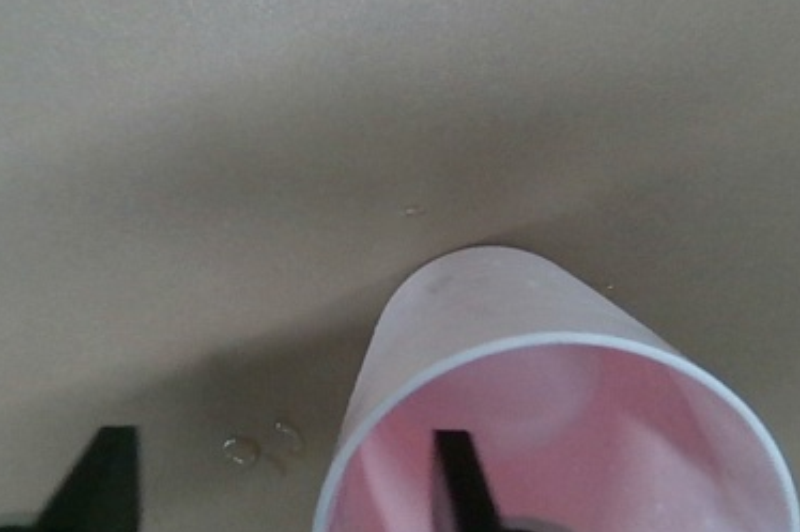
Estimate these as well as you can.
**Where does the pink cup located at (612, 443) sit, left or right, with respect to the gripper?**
right

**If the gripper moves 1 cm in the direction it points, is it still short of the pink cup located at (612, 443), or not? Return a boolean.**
true

